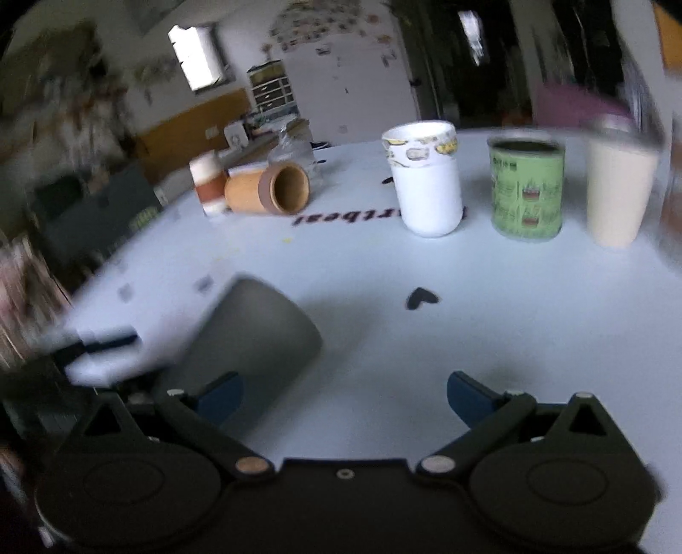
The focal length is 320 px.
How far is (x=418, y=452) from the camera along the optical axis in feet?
0.485

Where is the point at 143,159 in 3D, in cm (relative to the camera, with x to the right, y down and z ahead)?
(-150.3, -100.0, 180.8)

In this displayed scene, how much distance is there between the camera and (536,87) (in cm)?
179.9

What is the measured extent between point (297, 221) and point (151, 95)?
8.054 ft

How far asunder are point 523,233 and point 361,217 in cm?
17.8

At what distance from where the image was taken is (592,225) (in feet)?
0.711

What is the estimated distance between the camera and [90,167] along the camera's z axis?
117.1 cm

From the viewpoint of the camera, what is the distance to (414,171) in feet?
0.777

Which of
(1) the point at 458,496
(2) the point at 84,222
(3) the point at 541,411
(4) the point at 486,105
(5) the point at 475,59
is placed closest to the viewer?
(1) the point at 458,496

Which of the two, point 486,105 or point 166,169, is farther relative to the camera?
point 486,105

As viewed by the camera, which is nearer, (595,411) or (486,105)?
(595,411)

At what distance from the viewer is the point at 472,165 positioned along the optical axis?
39.1 cm

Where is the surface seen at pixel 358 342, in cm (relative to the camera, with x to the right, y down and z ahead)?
(0.7, 3.2, 21.6)

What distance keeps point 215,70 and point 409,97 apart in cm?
191.7

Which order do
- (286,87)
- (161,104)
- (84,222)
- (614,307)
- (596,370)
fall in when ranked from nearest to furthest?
(596,370), (614,307), (84,222), (161,104), (286,87)

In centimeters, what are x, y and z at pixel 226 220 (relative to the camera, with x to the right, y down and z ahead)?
(-19.8, -12.3, 47.8)

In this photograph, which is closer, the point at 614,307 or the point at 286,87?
the point at 614,307

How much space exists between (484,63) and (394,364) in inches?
167.17

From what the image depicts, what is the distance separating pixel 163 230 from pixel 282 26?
9.072 feet

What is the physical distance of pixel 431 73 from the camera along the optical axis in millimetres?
2786

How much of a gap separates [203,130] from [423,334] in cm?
284.9

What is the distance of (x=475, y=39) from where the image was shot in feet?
8.766

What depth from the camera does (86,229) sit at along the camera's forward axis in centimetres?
117.3
